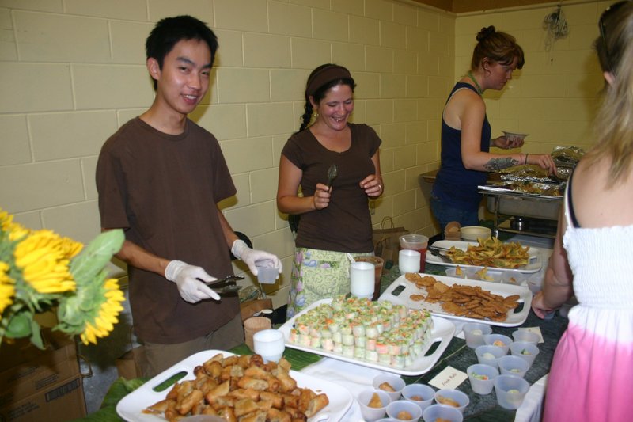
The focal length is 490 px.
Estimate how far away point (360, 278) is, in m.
1.756
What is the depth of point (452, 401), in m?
1.154
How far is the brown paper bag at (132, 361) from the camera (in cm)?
235.5
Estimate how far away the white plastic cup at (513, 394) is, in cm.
119.8
